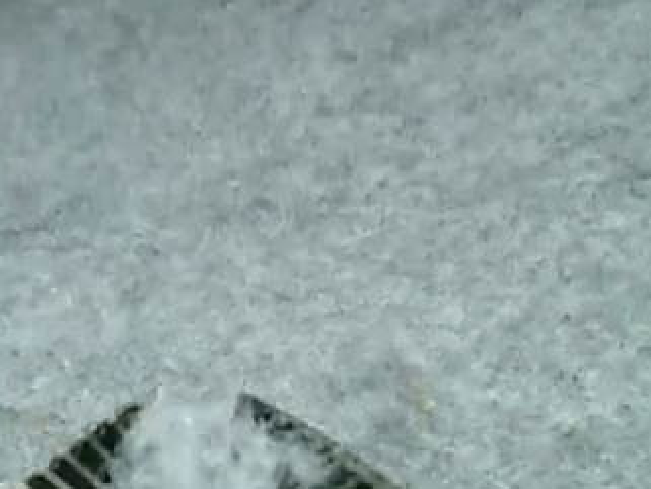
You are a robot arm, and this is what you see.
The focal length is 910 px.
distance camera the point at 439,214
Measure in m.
About 0.262 meters

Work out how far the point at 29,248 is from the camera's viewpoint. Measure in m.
About 0.284 meters

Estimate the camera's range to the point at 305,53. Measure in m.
About 0.299 meters

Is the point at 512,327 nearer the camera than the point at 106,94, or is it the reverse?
The point at 512,327

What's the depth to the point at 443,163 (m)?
About 0.270 meters

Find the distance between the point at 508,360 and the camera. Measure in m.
About 0.238 meters

